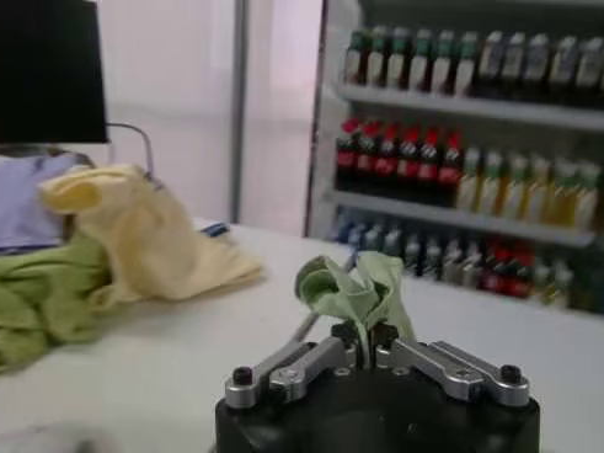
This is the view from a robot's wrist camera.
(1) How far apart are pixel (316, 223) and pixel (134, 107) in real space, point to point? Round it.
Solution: about 1.5 m
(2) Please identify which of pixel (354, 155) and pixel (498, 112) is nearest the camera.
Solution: pixel (498, 112)
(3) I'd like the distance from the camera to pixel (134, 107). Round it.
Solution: about 2.4 m
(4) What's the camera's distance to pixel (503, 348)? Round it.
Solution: about 0.4 m
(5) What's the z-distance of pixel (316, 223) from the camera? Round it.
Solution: about 1.5 m
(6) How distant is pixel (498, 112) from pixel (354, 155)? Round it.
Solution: about 0.5 m
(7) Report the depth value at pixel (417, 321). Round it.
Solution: about 0.5 m
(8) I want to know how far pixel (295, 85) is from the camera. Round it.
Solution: about 2.2 m
